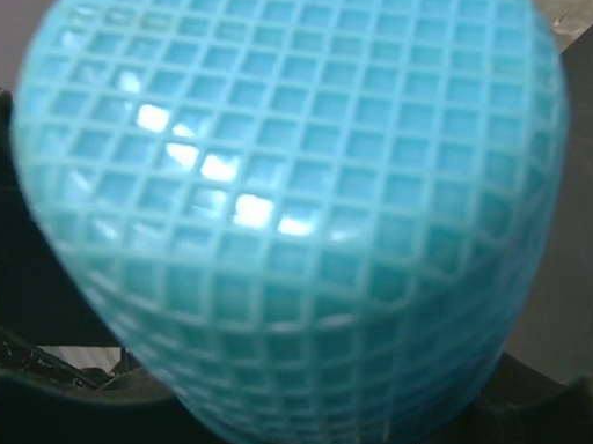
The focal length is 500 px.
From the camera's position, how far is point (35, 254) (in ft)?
0.674

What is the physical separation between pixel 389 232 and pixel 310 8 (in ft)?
0.079

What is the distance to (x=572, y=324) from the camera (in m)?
0.349

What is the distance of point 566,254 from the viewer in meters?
0.369

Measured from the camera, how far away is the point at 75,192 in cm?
4.7

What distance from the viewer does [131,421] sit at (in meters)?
0.052

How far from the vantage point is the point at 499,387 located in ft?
0.227

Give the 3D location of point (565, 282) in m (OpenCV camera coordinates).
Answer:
(0.208, 0.047, 0.362)

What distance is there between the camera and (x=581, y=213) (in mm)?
376

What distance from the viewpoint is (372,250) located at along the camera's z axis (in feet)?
0.133

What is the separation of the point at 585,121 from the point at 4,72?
1.812 ft

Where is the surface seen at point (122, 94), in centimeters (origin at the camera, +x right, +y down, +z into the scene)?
(-1.6, -1.2, 4.9)

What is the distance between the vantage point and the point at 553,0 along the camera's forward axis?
1.722ft

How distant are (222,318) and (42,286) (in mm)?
192

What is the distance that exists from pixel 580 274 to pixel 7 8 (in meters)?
0.561

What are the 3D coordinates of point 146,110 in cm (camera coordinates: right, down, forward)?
(-1.3, -1.0, 4.8)
